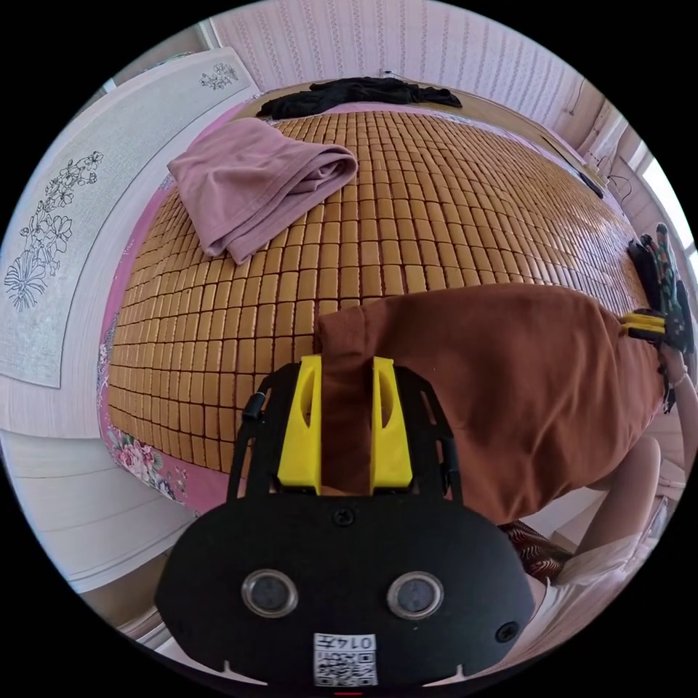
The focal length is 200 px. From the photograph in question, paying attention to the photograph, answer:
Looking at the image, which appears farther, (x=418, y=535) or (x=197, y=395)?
(x=197, y=395)

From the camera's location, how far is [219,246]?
0.720ft

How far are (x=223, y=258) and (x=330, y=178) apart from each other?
0.19 meters

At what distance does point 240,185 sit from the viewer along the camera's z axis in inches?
7.93

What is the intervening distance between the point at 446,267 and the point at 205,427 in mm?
338

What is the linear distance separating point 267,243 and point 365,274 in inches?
5.43

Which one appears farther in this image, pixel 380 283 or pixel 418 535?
pixel 380 283

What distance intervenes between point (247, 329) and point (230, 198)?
0.20 meters

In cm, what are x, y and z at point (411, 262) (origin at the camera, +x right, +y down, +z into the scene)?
(6.6, -10.5, 21.2)

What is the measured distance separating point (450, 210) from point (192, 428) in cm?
44.8

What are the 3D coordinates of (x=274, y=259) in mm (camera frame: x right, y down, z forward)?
(-96, -118, 225)

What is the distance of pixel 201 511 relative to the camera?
0.19m

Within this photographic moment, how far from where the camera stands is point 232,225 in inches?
8.40

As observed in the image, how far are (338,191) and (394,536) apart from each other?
35.0cm

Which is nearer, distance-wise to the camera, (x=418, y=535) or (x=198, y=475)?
(x=418, y=535)

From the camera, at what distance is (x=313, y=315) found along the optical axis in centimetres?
20.9

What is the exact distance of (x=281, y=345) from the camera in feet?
0.68

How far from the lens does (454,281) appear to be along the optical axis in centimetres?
20.4

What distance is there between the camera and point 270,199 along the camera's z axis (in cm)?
21.7

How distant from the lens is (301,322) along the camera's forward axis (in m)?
0.21

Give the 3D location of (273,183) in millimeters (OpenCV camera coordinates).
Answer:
(-105, -228, 203)
